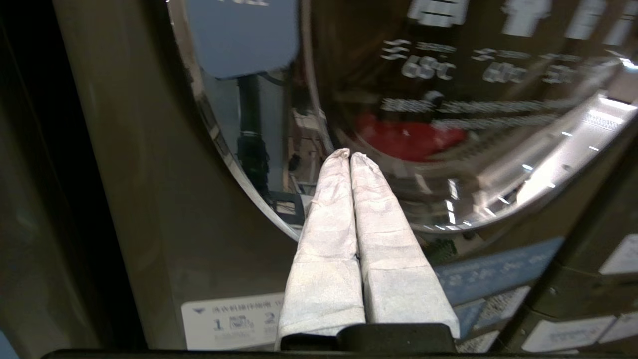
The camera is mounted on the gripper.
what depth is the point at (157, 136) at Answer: 24.6 cm
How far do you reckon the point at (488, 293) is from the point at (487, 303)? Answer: 3.4 cm
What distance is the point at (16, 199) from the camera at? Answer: 26.4 cm
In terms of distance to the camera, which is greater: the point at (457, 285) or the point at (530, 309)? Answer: the point at (530, 309)
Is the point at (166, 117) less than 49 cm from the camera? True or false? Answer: true
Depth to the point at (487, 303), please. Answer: 57.4 cm
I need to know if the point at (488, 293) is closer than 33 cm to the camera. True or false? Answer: false
